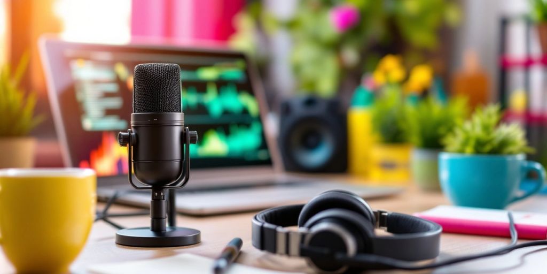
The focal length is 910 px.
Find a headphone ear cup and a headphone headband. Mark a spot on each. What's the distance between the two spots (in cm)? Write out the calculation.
Headphone ear cup: pixel (336, 203), depth: about 89.0 cm
Headphone headband: pixel (393, 245), depth: about 84.7 cm
Offset in the image plane: about 6.2 cm
Depth offset = 89.0 - 84.7 = 4.3 cm
Distance = sqrt(offset in the image plane^2 + depth offset^2) = sqrt(6.2^2 + 4.3^2) = 7.5 cm
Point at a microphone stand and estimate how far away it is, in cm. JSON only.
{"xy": [161, 206], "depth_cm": 97.5}
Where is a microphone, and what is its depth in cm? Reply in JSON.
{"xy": [158, 154], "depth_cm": 94.1}
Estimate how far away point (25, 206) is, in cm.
81.0
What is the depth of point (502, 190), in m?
1.224
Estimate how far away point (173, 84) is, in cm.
95.3
